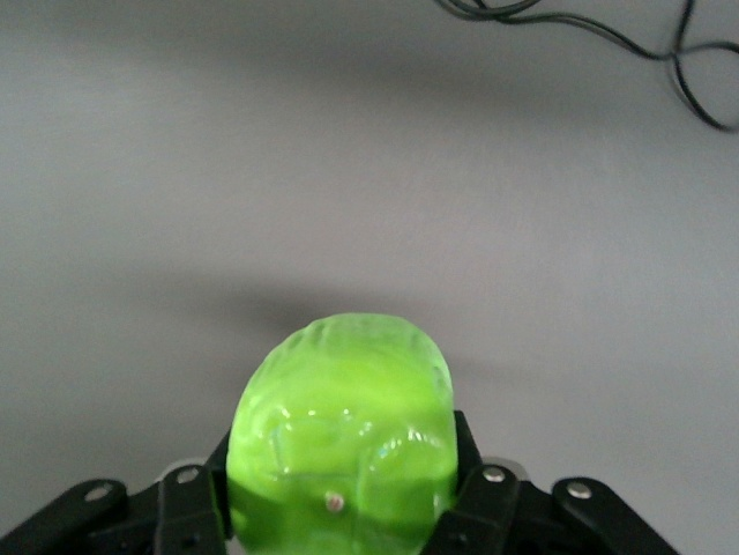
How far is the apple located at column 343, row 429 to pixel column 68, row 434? Roughly 373 millimetres in a straight line.
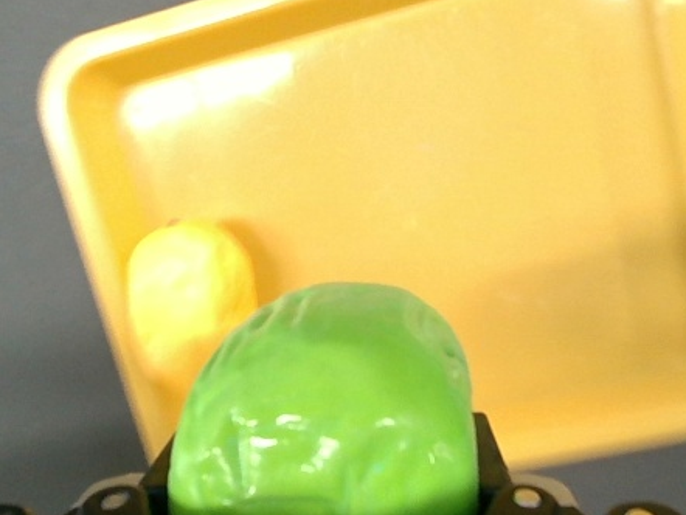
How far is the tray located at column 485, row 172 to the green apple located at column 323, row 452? Roughly 223 millimetres in a straight line.
